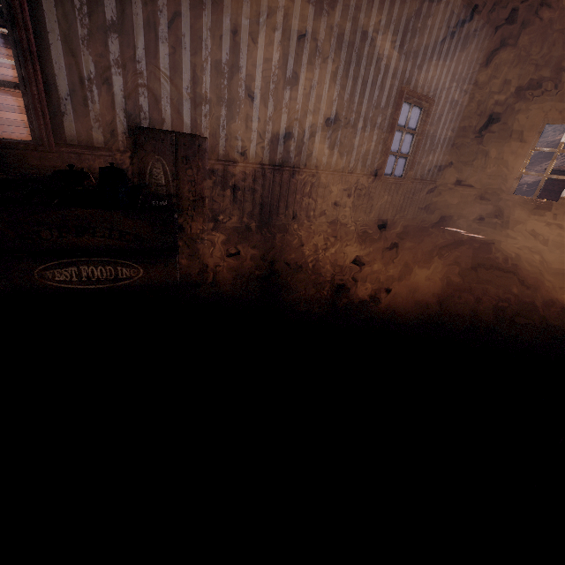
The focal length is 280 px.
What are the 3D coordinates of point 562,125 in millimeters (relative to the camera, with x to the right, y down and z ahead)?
(64926, -36297, 65438)

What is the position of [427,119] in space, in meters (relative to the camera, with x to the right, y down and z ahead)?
(2.83, -3.18, 5.51)

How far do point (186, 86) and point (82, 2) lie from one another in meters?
0.97

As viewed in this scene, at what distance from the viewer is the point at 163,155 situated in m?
2.43

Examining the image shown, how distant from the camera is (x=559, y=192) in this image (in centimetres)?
1988

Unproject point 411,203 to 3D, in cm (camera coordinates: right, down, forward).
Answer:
(298, -182, 651)

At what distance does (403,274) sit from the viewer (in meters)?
3.20

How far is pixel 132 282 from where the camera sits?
206 cm

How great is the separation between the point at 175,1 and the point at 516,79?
6322mm

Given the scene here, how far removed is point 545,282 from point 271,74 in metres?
4.37

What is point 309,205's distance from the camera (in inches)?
187

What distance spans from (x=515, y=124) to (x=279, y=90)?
5.06 m

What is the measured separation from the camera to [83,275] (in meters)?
1.92

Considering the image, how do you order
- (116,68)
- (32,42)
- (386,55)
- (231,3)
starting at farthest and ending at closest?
(386,55) > (231,3) > (116,68) > (32,42)

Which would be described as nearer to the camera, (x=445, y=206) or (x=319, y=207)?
(x=319, y=207)

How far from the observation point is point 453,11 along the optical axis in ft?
15.8

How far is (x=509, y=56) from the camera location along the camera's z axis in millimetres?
5492

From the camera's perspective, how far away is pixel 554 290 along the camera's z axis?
3.43m

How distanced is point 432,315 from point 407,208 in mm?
4812

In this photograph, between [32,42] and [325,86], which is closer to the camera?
[32,42]

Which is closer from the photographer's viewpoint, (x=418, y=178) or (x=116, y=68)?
(x=116, y=68)

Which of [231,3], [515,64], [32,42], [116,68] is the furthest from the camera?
[515,64]

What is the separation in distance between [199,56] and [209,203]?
155 centimetres
